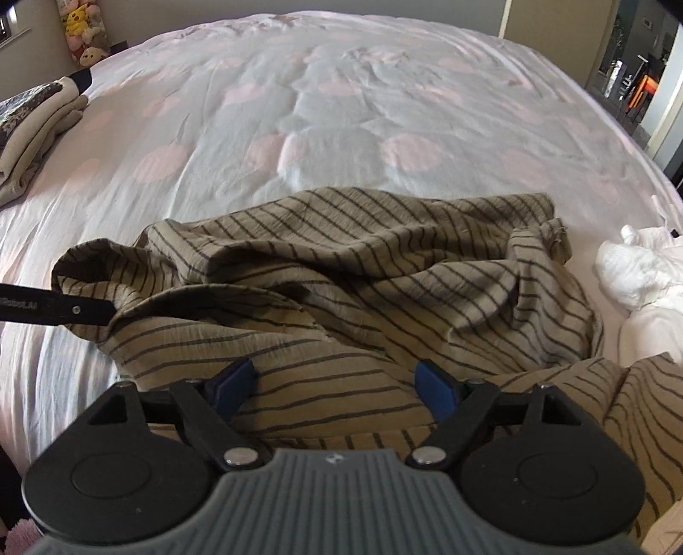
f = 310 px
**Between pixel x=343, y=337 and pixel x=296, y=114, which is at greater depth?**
pixel x=296, y=114

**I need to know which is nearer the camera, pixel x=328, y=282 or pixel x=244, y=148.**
pixel x=328, y=282

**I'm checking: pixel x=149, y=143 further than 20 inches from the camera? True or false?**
false

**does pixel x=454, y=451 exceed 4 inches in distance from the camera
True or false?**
false

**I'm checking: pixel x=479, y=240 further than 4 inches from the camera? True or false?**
true

